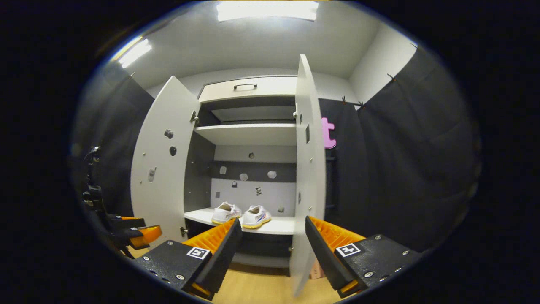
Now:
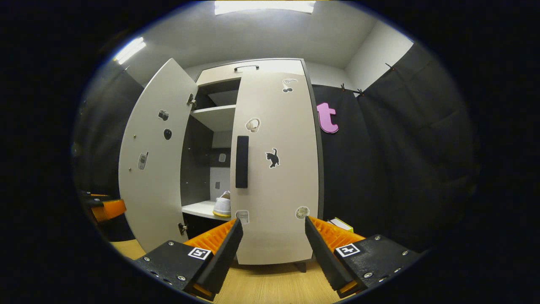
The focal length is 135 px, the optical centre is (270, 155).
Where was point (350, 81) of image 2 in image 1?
[353, 93]
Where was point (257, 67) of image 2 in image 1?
[255, 86]
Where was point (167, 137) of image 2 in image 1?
[172, 154]
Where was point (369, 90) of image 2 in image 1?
[370, 103]
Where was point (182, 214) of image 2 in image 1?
[184, 219]
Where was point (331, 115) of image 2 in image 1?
[330, 129]
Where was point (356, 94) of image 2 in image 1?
[357, 107]
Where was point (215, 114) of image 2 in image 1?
[217, 130]
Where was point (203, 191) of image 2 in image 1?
[204, 199]
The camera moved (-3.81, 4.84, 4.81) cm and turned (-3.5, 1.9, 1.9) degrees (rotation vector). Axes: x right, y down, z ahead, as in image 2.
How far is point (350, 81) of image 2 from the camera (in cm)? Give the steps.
In image 1: (353, 93)
Lens distortion: too large to triangulate
Depth ≈ 153.7 cm
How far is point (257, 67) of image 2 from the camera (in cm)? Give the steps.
In image 1: (255, 86)
Lens distortion: too large to triangulate
Depth ≈ 50.7 cm
